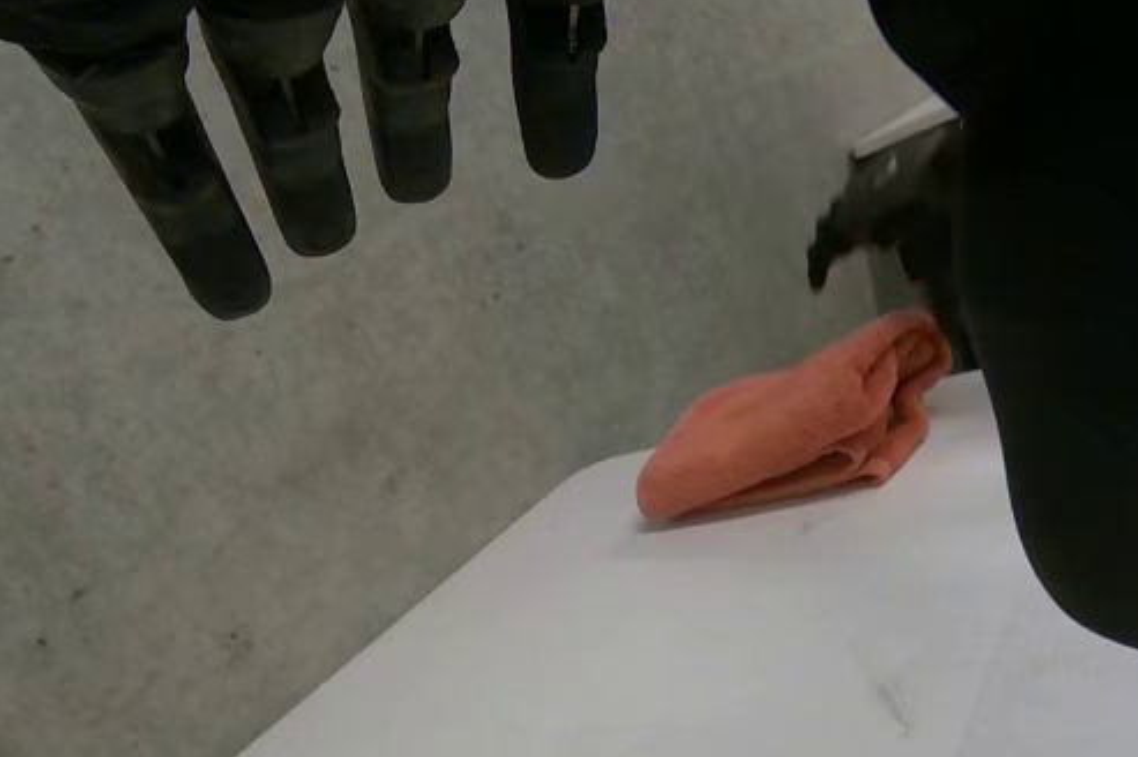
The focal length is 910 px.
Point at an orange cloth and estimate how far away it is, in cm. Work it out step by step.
Position in the image: (790, 432)
Edge pixels: (637, 505), (947, 372)
Apparent span = √((947 − 637)² + (505 − 372)²) = 337 px
Actual span ≈ 24.6 cm
Depth = focal length × actual span ÷ apparent span = 910 × 24.6 ÷ 337 = 66.4 cm
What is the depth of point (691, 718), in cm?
45.4
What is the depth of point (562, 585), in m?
0.706
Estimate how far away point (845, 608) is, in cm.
48.4
